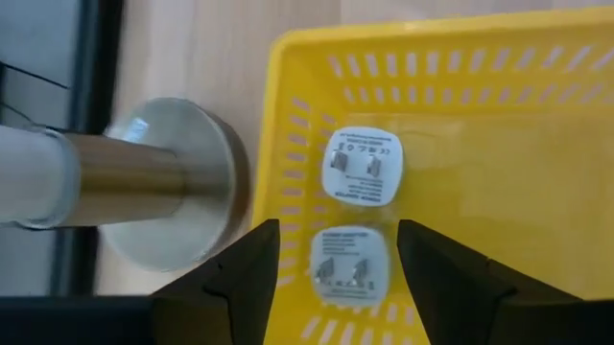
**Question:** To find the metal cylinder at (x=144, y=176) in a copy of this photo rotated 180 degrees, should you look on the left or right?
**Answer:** Right.

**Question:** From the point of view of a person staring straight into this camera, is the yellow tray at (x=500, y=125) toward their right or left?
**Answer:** Left.

